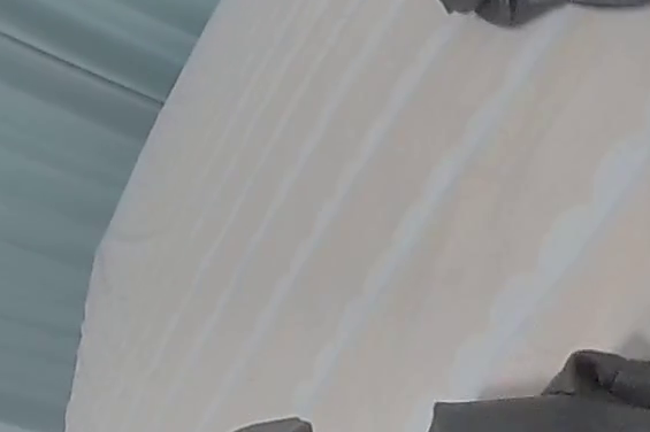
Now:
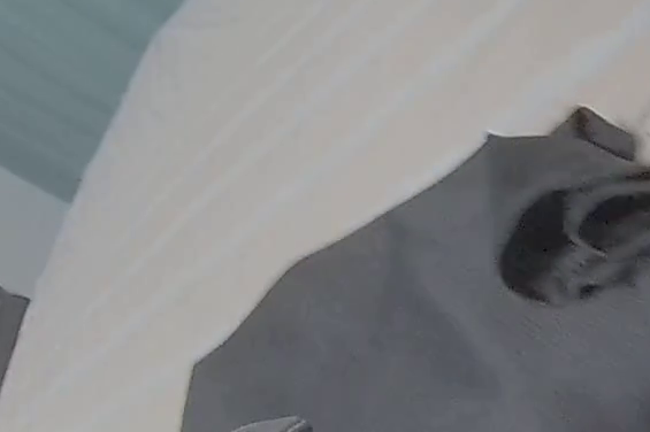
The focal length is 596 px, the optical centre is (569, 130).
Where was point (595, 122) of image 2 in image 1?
[604, 363]
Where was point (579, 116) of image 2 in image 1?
[579, 362]
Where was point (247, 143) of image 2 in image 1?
[203, 389]
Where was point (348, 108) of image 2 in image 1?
[294, 344]
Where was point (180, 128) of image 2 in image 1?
[137, 366]
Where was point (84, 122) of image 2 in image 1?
[56, 352]
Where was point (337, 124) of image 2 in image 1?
[288, 366]
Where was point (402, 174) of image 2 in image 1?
out of view
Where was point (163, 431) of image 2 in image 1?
out of view
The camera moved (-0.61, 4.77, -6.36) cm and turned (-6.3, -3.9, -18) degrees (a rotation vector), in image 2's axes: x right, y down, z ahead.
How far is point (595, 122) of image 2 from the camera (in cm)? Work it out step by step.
In image 1: (604, 363)
Lens distortion: too large to triangulate
Depth ≈ 21.1 cm
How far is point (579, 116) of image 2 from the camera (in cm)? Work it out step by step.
In image 1: (579, 362)
Lens distortion: too large to triangulate
Depth ≈ 21.2 cm
